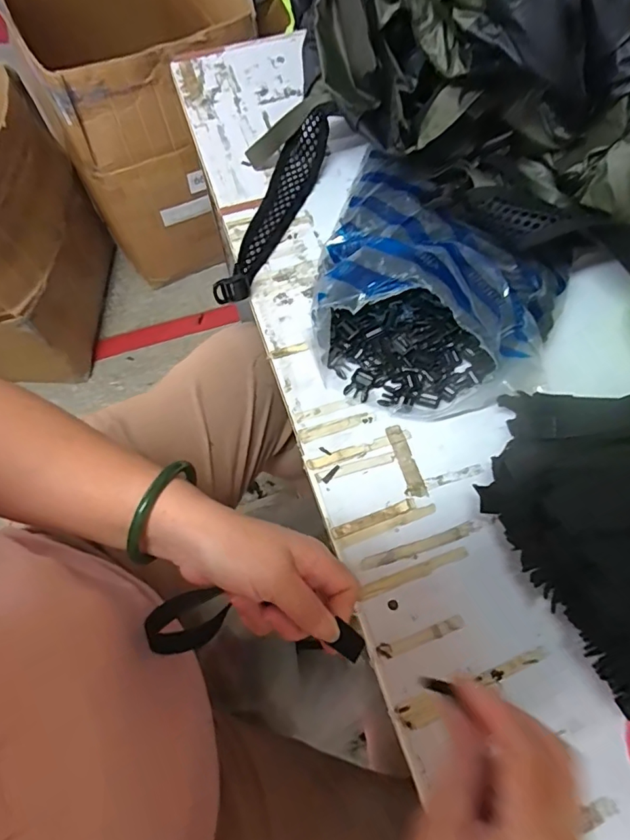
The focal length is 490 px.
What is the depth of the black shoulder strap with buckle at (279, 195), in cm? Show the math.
Opposite edges: (328, 106), (230, 304)
True span ≈ 23.0 cm
Span in pixels = √((328 − 230)² + (304 − 106)²) = 221 px
Depth = focal length × true span ÷ span in pixels = 490 × 23.0 ÷ 221 = 51.0 cm
